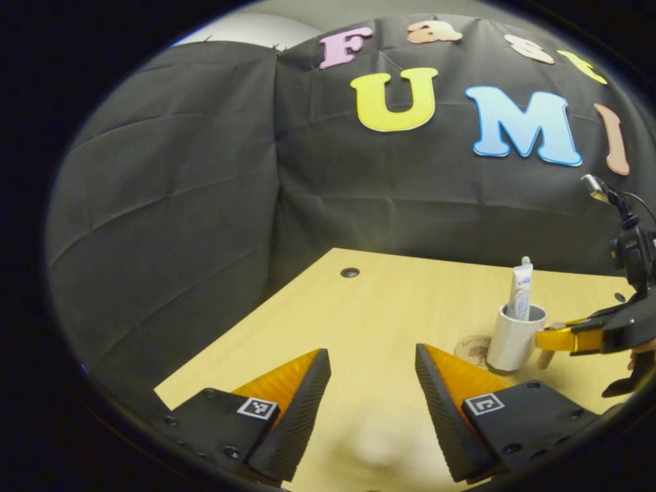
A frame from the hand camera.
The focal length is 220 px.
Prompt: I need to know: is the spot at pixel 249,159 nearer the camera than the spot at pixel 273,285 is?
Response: yep

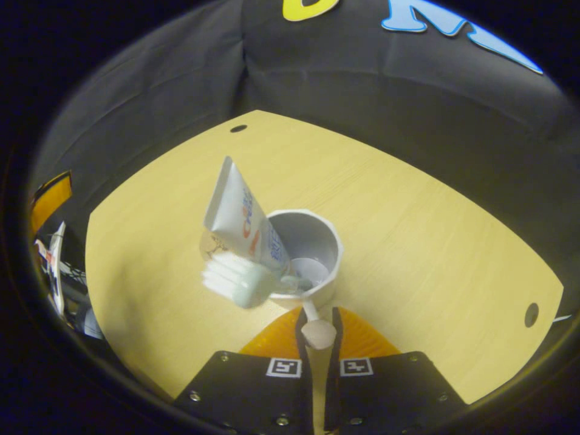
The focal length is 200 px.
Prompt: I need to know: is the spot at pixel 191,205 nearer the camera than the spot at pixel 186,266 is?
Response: nope

